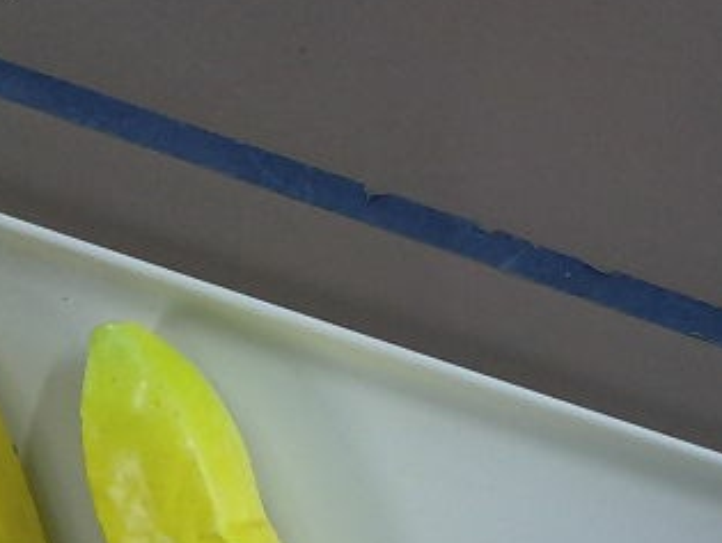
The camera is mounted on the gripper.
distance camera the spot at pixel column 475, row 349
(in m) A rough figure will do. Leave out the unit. 0.28
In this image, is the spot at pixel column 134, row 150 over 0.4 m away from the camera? No.
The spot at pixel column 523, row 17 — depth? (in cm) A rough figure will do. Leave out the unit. 29
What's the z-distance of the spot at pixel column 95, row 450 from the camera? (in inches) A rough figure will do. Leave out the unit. 10
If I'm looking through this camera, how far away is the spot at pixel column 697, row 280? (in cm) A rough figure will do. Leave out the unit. 28
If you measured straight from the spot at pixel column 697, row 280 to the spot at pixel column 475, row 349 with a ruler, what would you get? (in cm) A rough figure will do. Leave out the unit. 6
